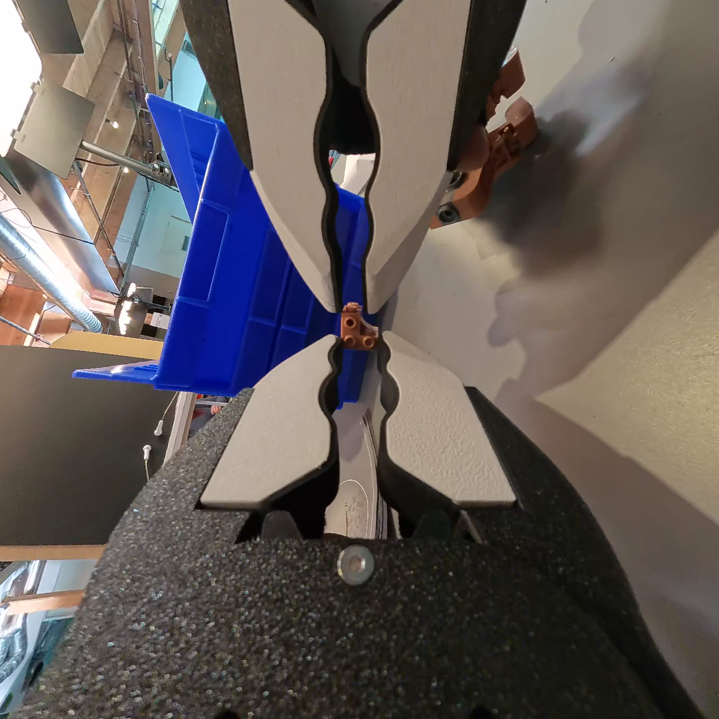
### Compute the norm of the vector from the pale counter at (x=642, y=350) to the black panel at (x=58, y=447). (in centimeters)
roughly 69 cm

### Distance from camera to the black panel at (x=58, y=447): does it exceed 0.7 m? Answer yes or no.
no

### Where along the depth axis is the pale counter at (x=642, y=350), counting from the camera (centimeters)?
roughly 12 cm

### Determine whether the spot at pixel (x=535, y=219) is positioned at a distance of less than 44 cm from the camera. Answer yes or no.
yes

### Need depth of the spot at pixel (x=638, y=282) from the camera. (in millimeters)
roughly 129 mm

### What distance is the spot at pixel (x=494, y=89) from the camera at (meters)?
roughly 0.17 m

